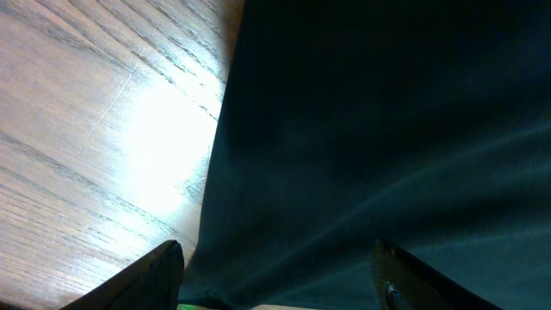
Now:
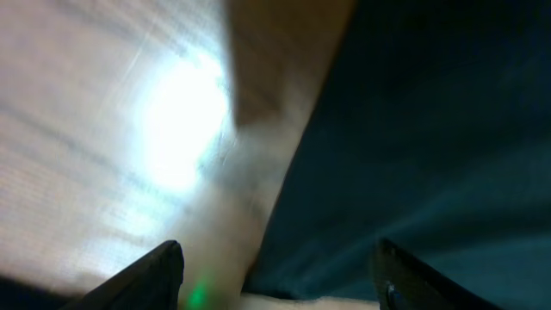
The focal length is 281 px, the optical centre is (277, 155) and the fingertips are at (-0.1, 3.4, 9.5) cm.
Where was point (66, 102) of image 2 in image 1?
[55, 127]
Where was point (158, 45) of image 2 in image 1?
[148, 71]
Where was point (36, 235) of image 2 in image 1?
[20, 255]
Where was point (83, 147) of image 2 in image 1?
[70, 169]
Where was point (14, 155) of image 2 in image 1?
[0, 176]
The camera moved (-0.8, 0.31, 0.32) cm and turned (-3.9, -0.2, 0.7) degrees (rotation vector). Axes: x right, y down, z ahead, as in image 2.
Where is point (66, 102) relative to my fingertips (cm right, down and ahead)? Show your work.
Same point in image 1: (55, 127)
Lens distortion: small
Without the rotation = (55, 127) rotated by (3.9, 0.2, -0.7) degrees = (54, 110)
Disparity in x = 54 - 66 = -12 px
Pixels from centre = 54 - 277 = -223 px
Depth = (focal length * move right - pixels from centre * move ahead) / disparity = (281 * (-0.8) - (-223) * 0.32) / (-12) = (-224.8 - (-71.36)) / (-12) = -153.44 / (-12) = 12.8 cm
Right of the camera: about -9.8 cm
Down from the camera: about -2.4 cm
Offset = (right, down, depth) - fingertips = (-9.8, -2.4, 12.8) - (-0.1, 3.4, 9.5) = (-9.7, -5.8, 3.3) cm
Between the fingers? no
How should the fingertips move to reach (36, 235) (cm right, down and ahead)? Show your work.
Same point in image 1: (20, 255)
Lens distortion: small
Without the rotation = (20, 255) rotated by (3.9, 0.2, -0.7) degrees = (28, 237)
Disparity in x = 28 - 36 = -8 px, too small to triangulate
Depth by eye: about 17.1 cm
Right of the camera: about -14.9 cm
Down from the camera: about 4.9 cm
Offset = (right, down, depth) - fingertips = (-14.9, 4.9, 17.1) - (-0.1, 3.4, 9.5) = (-14.8, 1.5, 7.6) cm
Between the fingers? no
